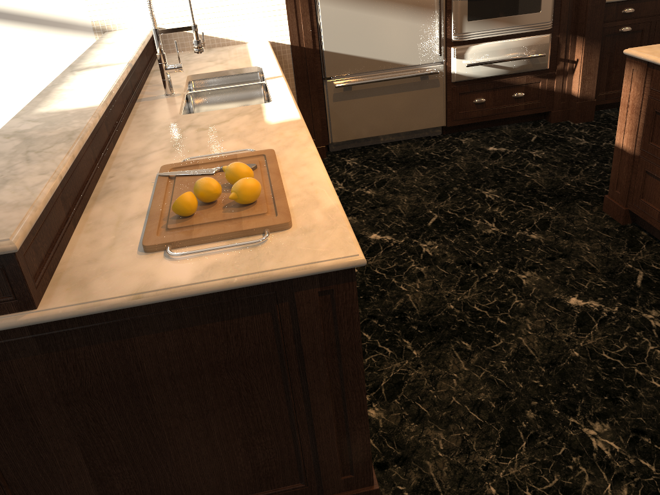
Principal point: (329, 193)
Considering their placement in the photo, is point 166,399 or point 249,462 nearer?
point 166,399

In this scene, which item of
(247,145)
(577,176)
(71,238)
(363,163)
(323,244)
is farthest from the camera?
(363,163)

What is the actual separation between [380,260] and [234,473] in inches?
60.1

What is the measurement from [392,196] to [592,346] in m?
1.61

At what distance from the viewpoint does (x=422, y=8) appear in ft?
13.0

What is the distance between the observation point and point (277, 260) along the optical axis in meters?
1.34

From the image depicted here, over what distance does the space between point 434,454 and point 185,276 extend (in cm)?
111

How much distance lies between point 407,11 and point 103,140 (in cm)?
255

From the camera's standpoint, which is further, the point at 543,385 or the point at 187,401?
the point at 543,385

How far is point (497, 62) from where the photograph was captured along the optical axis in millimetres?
4123

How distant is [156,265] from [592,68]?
154 inches

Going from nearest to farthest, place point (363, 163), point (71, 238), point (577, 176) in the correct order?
1. point (71, 238)
2. point (577, 176)
3. point (363, 163)

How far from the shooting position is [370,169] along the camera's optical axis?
402 centimetres

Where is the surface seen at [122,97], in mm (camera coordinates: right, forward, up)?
(-918, 2520, 425)

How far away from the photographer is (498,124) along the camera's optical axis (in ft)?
14.9

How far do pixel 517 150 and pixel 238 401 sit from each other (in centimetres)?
315

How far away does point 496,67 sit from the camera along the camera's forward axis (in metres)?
4.21

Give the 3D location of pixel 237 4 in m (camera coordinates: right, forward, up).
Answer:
(-0.61, 3.74, 1.24)

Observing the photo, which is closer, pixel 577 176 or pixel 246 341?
pixel 246 341

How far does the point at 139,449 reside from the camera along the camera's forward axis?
4.94ft

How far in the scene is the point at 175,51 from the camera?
379 centimetres

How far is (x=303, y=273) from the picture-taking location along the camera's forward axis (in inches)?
51.8

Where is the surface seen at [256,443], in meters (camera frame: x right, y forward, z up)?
(-0.20, 1.57, -0.69)
